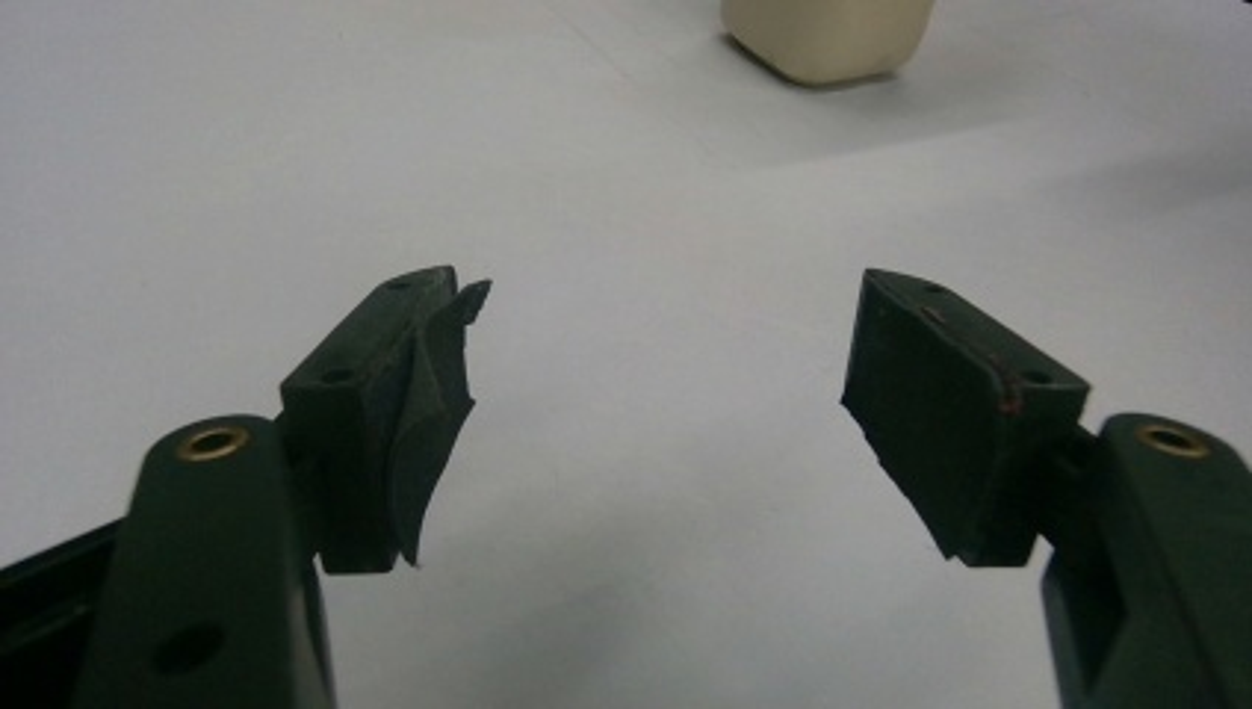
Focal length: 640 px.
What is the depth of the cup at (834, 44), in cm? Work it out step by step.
Actual span ≈ 8.8 cm
Endpoints: (733, 44), (919, 44)
Span in the image = 919 - 733 = 186 px
Depth = focal length * actual span / span in the image = 640 * 8.8 / 186 = 30.3 cm
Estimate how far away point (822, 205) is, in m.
0.239
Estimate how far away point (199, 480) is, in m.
0.066
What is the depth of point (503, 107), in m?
0.262
